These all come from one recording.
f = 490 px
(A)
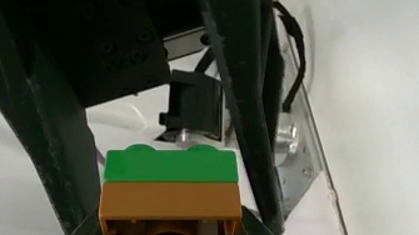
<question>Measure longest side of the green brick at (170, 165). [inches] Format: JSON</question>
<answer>{"result_in": 1.2}</answer>
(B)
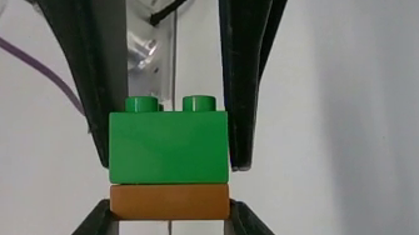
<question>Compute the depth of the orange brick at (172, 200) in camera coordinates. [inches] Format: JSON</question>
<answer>{"result_in": 5.1}</answer>
